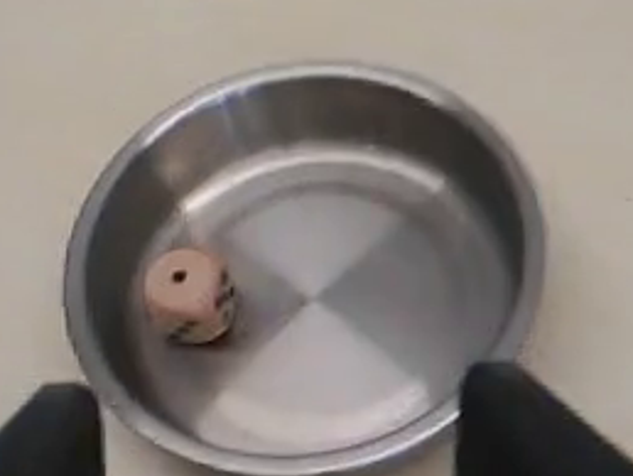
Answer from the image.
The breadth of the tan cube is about 1.4 in.
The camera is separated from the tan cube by 18.0 in.
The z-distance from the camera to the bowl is 19.6 in.
